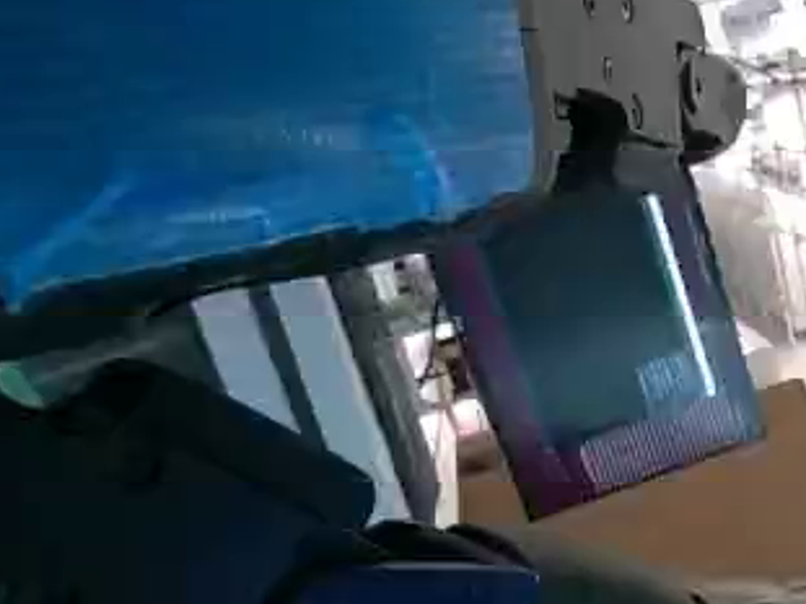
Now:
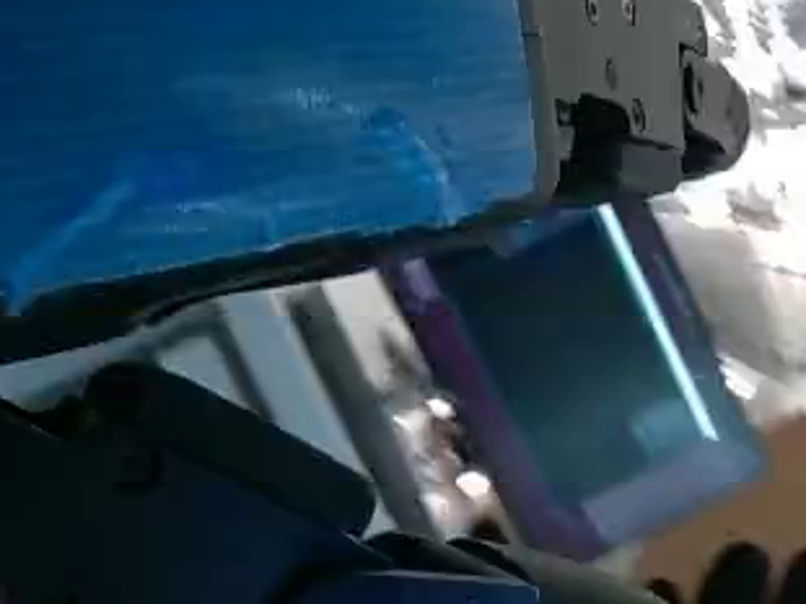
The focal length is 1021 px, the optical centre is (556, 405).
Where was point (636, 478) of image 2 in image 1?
[634, 427]
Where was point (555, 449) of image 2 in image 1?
[556, 391]
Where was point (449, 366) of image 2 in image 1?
[461, 299]
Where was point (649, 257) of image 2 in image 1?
[676, 206]
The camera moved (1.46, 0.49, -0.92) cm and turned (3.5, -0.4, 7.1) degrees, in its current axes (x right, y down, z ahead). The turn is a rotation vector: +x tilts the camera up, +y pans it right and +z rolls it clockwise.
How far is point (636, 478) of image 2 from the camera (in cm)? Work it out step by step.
In image 1: (634, 427)
Lens distortion: small
Without the rotation = (634, 427) rotated by (-3.5, 0.4, -7.1) degrees = (647, 479)
Shift in x = 647 - 636 = 11 px
Pixels from centre = 647 - 556 = 91 px
Depth = (focal length * move right - pixels from centre * move ahead) / shift = (1021 * 1.46 - 91 * (-0.92)) / 11 = (1490.66 - (-83.72)) / 11 = 1574.38 / 11 = 143.1 cm
